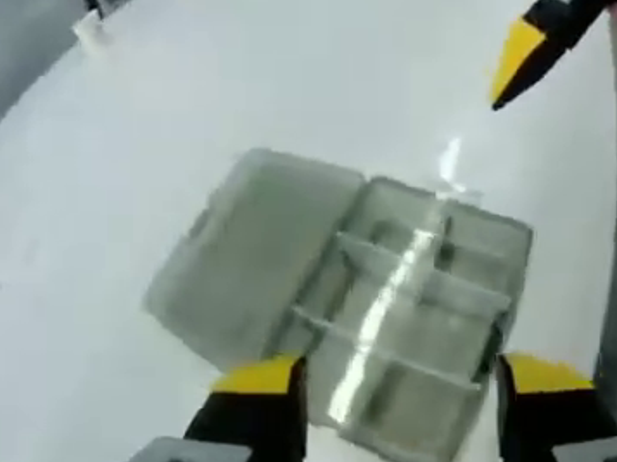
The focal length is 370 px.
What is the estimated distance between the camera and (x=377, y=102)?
0.356m

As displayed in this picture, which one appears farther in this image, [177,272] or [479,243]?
[177,272]

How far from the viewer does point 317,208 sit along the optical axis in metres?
0.284

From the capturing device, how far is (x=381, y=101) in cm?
35.6

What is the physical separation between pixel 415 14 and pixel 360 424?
19.82 inches

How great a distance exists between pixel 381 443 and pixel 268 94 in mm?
363

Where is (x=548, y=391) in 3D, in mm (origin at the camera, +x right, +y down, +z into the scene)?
(60, 45, 75)

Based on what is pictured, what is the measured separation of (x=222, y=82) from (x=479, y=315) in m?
0.402

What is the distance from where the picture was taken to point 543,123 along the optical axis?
0.297 meters

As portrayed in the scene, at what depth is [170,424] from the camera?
0.238 meters

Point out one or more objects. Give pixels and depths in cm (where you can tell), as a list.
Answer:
- white table [171, 146]: 39.6 cm
- clear plastic box [396, 319]

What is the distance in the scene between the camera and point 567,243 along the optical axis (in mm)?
234

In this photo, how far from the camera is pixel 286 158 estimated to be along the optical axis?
30.4 centimetres

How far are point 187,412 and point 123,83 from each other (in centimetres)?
50.9

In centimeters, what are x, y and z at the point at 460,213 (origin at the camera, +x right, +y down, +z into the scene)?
(9.9, -1.1, 22.6)

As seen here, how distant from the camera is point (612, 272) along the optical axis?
8.56 inches

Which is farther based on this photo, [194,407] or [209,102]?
[209,102]

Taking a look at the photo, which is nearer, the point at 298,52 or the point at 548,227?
the point at 548,227
